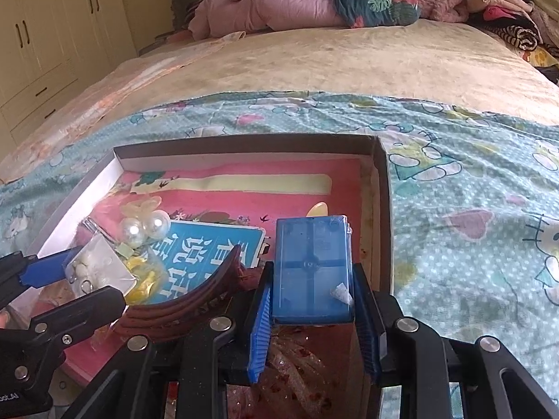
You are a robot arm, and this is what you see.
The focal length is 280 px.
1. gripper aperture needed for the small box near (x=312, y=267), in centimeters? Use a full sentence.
A gripper closing on the small box near (x=312, y=267) needs an opening of about 2.9 cm.
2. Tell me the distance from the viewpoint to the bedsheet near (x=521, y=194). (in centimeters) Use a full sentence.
Along the camera's viewing axis, the bedsheet near (x=521, y=194) is 19.6 cm out.
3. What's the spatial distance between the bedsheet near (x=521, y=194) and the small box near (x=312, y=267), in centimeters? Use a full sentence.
The bedsheet near (x=521, y=194) and the small box near (x=312, y=267) are 20.9 cm apart.
